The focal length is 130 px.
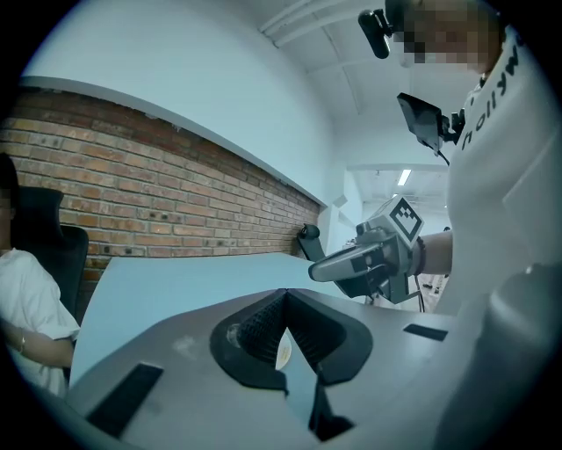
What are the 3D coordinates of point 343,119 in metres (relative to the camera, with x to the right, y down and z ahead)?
(1.113, -1.906, 1.919)

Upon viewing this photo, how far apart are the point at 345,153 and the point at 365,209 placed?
4001 mm

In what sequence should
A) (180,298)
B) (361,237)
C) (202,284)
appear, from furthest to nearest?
(202,284)
(180,298)
(361,237)

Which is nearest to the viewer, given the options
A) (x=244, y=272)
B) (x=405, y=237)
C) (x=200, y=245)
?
(x=405, y=237)

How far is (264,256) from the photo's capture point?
105.9 cm

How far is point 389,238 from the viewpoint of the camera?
164 mm

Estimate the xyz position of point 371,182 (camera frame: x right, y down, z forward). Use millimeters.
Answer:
(2839, -1348, 3658)

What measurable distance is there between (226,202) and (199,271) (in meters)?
0.46

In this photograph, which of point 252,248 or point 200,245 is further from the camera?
point 252,248

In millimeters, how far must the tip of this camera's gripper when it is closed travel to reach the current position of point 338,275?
95

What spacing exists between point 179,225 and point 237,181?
1.532 feet

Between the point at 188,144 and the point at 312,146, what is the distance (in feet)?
4.25

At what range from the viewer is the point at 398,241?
0.15 meters

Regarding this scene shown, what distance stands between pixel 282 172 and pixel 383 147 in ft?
5.78

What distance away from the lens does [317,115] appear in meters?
1.48

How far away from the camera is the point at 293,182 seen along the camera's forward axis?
1185mm

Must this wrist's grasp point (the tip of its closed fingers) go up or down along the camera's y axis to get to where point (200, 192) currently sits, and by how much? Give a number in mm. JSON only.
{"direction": "up", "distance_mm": 241}

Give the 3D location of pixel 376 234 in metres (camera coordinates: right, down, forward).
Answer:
(0.148, 0.015, 0.185)

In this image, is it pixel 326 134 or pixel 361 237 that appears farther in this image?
pixel 326 134

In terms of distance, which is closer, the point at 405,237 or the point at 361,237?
the point at 405,237

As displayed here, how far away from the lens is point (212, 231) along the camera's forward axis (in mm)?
761

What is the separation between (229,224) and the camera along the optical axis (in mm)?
853

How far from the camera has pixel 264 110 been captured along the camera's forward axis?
0.80 metres

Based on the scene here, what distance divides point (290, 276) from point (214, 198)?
0.64m

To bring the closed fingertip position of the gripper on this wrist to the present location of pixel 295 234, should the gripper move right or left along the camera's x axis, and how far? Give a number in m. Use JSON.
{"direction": "right", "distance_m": 0.141}

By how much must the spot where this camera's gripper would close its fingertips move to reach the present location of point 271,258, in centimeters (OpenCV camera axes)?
(-9.1, 21.1, 89.6)

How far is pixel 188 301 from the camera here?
1.003 feet
